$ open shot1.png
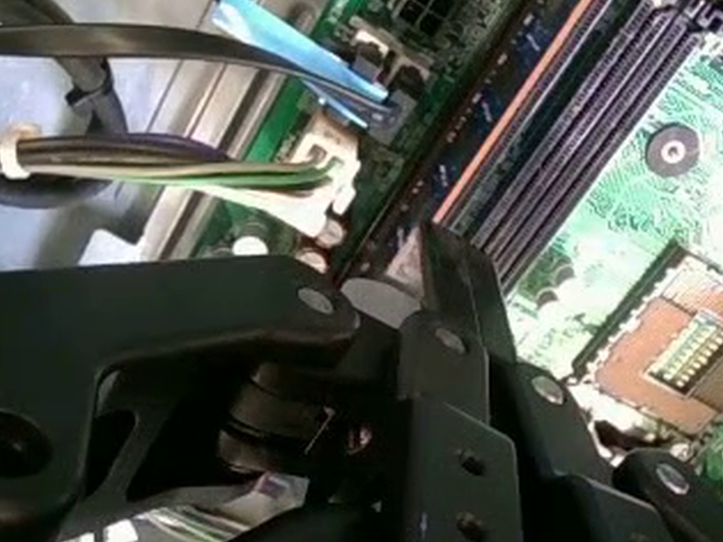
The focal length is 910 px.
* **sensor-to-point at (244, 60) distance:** 16 cm.
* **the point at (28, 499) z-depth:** 7 cm.
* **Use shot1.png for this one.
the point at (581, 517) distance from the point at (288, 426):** 4 cm.
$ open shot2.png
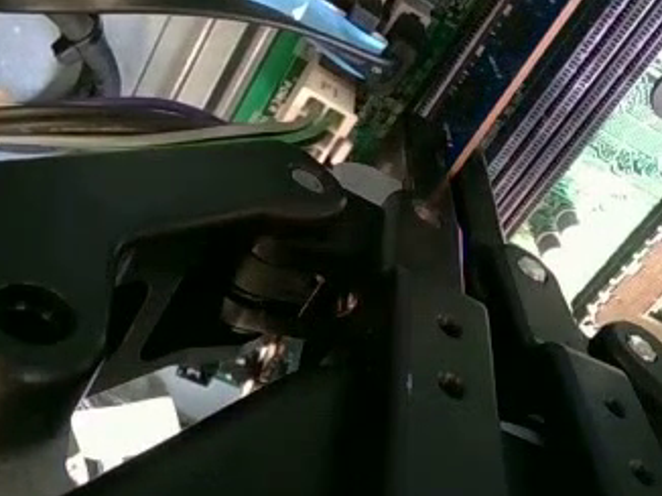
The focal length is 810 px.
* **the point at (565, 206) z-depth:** 18 cm.
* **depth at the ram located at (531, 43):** 13 cm.
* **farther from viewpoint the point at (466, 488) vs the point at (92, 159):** The point at (92, 159).
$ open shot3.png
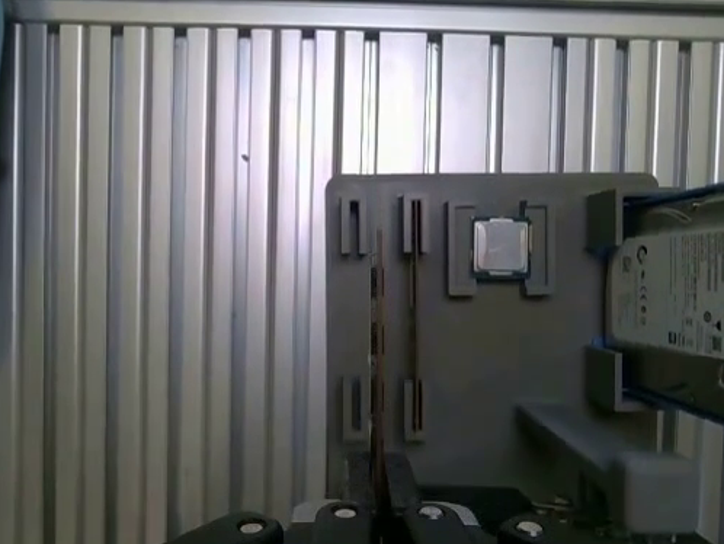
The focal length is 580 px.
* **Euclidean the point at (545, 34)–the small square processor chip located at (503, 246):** 14 cm.
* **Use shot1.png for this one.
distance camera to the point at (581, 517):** 9 cm.
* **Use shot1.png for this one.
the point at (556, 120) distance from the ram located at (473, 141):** 3 cm.
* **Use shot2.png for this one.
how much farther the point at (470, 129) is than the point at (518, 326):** 3 cm.
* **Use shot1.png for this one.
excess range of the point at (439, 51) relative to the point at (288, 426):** 8 cm.
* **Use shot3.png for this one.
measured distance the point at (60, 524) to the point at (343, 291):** 23 cm.
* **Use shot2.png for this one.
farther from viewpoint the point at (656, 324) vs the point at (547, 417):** The point at (656, 324).
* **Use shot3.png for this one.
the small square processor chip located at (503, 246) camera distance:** 34 cm.
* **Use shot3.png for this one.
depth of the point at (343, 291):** 35 cm.
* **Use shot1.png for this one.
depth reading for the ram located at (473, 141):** 17 cm.
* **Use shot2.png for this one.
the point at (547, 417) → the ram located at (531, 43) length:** 7 cm.
